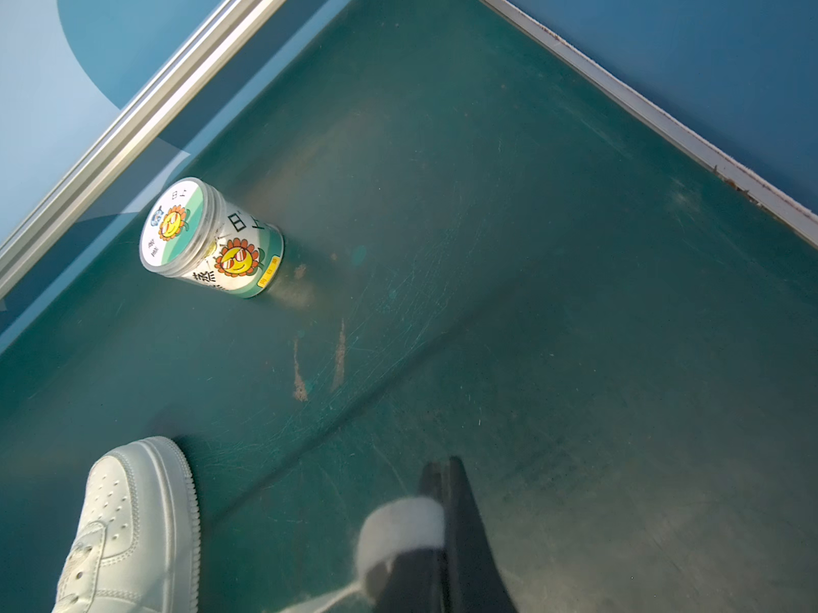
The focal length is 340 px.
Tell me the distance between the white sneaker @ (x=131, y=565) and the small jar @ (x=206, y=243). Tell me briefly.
Around 0.229 meters.
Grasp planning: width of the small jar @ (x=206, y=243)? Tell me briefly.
It's about 0.074 meters across.
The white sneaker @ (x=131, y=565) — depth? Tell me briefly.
About 0.253 meters.
